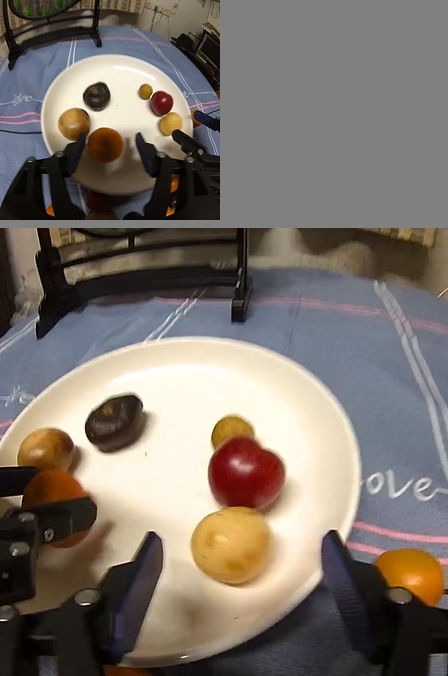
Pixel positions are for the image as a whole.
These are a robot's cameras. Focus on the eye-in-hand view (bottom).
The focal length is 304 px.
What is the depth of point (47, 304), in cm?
39.1
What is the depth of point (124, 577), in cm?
8.4
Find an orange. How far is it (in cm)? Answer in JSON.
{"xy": [51, 488], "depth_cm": 14.6}
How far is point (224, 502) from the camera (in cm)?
15.8
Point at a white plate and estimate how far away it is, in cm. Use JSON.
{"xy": [174, 375], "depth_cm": 25.3}
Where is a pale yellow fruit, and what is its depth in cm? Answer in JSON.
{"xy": [231, 545], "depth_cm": 13.0}
